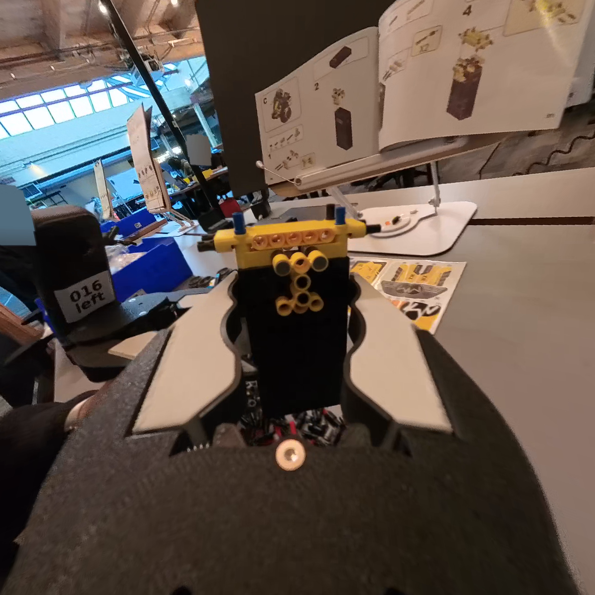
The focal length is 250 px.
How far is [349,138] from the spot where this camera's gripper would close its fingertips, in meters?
0.253

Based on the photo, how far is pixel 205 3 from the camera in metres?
0.373

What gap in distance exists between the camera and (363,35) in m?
0.277

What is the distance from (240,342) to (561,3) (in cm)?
34.4

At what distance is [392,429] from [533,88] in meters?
0.292

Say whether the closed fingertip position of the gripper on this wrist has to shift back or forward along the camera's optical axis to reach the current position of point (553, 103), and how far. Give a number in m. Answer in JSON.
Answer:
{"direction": "forward", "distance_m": 0.042}

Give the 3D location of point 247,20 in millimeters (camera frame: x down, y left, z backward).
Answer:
(-383, 69, -346)

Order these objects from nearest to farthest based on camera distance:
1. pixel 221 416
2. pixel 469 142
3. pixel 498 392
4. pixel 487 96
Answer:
pixel 221 416, pixel 498 392, pixel 487 96, pixel 469 142

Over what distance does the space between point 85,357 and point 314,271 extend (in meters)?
0.155

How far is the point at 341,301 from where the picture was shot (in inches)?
5.16

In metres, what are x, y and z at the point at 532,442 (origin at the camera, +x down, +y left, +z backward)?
(0.094, -0.151, -0.161)

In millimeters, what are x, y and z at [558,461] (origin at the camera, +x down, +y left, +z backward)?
(99, -157, -150)

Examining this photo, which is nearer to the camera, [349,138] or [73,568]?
[73,568]

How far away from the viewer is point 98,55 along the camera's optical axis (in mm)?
4731

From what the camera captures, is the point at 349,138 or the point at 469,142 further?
the point at 349,138

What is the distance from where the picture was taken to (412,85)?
242 mm

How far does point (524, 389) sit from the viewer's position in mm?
185

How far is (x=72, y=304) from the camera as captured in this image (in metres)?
0.188

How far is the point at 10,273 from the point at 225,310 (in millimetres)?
2257

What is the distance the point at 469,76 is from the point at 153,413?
32.8 cm

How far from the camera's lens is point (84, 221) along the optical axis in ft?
0.576

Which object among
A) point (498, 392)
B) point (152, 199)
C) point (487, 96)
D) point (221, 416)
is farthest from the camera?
point (152, 199)

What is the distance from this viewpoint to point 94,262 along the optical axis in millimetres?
191

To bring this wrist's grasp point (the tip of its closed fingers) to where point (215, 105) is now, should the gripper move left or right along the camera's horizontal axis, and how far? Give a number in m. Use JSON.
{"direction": "left", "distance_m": 0.138}

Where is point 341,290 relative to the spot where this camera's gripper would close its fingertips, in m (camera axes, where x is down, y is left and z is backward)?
(0.011, -0.023, 0.024)

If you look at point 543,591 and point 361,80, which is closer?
point 543,591

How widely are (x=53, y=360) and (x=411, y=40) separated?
1373 mm
